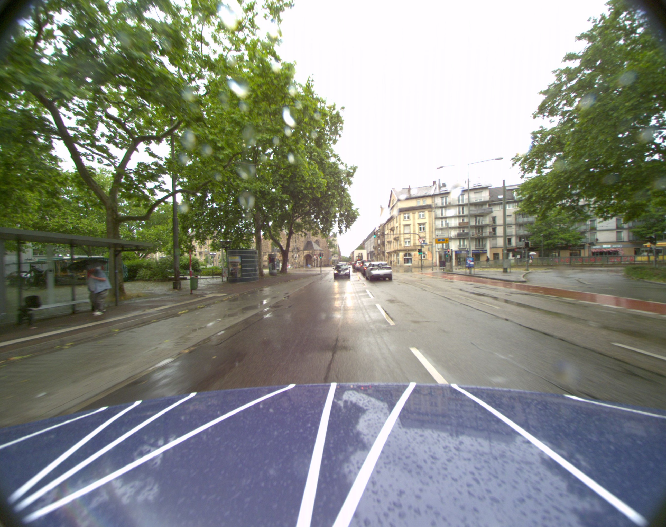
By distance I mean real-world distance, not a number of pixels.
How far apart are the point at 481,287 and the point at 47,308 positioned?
60.5 ft

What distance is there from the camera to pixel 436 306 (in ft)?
27.5

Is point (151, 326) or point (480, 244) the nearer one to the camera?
point (151, 326)

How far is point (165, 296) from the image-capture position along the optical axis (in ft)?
42.6

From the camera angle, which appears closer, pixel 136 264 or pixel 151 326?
pixel 151 326

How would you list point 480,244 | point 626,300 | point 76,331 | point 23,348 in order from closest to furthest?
point 23,348, point 76,331, point 626,300, point 480,244

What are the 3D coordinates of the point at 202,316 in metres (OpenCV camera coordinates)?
(-4.86, 1.84, 8.64)

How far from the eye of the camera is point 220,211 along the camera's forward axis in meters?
28.0

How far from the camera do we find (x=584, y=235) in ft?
167

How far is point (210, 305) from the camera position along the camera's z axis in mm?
10674

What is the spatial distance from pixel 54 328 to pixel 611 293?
67.5 feet

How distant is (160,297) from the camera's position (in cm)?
1239

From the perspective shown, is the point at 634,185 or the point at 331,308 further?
the point at 634,185

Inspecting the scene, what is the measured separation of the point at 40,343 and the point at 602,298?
17.8 m

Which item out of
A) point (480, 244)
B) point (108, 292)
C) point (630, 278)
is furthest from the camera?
point (480, 244)

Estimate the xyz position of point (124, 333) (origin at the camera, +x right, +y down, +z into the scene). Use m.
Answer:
(-5.87, 1.88, 6.54)

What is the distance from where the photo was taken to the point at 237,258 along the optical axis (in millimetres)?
18548

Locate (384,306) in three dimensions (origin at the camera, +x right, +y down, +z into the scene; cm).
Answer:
(188, 152, 881)

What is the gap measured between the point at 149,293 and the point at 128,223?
5150mm

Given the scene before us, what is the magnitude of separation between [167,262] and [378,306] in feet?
73.1

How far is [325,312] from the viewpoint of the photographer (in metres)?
8.22

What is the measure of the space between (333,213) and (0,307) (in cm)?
2907

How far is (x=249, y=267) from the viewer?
1921 cm
